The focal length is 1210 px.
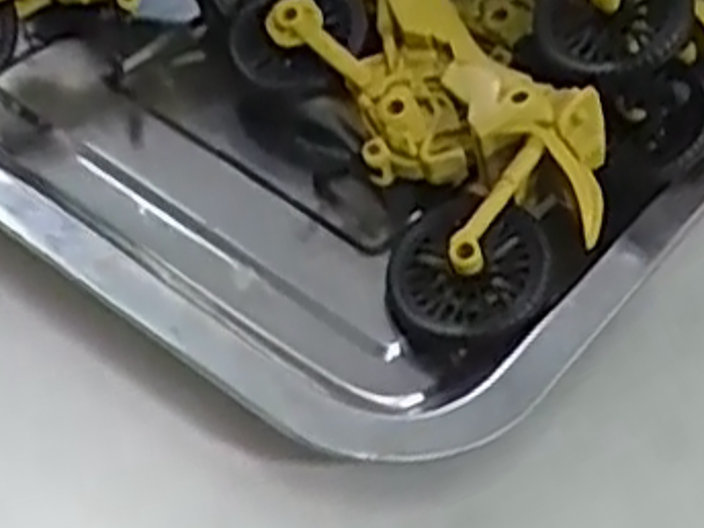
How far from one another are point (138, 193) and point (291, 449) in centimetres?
7.9

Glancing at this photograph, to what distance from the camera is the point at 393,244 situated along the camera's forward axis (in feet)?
0.943

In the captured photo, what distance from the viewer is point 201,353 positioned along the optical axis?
10.13 inches

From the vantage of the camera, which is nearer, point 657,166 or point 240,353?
point 240,353

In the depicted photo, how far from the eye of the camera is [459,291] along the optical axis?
0.897 feet

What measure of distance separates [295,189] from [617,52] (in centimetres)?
8.5

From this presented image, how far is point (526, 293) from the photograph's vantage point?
0.869 feet

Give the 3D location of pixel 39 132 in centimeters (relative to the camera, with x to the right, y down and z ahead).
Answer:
(-7.8, -3.3, 31.4)

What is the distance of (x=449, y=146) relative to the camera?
0.289m

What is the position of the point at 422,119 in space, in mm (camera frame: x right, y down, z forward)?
(17, -34, 288)

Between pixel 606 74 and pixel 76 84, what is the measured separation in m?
0.142

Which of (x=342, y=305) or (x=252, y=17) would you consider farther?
(x=252, y=17)

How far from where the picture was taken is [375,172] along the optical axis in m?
0.296

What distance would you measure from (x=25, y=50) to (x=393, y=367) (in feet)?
0.436

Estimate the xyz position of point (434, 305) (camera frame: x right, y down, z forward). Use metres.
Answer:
(0.019, 0.009, 0.272)

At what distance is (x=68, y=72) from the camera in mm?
333

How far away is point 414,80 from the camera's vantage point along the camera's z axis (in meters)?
0.294

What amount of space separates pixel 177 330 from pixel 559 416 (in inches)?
3.25

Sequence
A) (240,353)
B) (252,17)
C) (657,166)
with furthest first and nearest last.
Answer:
(252,17)
(657,166)
(240,353)

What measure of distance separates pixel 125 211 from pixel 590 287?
112mm

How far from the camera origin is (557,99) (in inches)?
11.07

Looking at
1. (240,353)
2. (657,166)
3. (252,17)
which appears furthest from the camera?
(252,17)

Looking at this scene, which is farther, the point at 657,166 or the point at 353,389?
the point at 657,166
